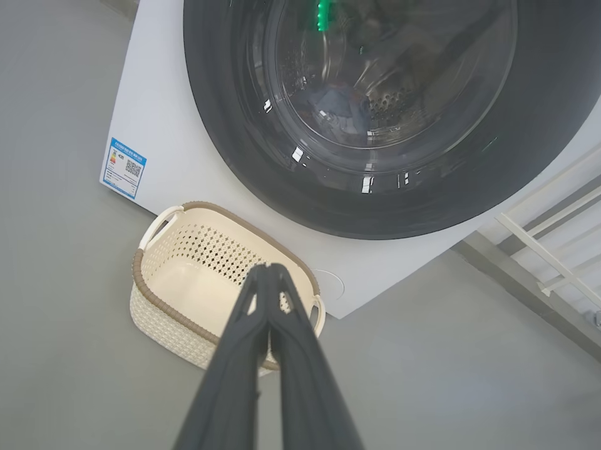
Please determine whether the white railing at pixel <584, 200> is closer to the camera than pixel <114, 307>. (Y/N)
N
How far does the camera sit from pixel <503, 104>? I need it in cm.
Approx. 37.0 centimeters
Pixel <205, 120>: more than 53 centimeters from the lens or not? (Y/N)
N
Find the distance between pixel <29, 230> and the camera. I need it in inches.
Approx. 17.1 inches
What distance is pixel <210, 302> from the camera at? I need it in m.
Approx. 0.549 meters
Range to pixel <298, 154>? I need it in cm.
Approx. 43.9 centimeters
